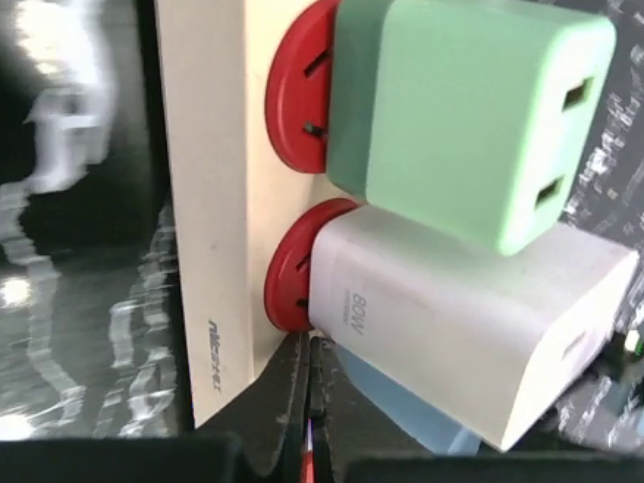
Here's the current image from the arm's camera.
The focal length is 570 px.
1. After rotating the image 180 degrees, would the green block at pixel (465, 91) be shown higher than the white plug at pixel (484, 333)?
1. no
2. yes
1.
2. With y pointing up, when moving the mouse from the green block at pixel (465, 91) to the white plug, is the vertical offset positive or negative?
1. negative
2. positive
1.
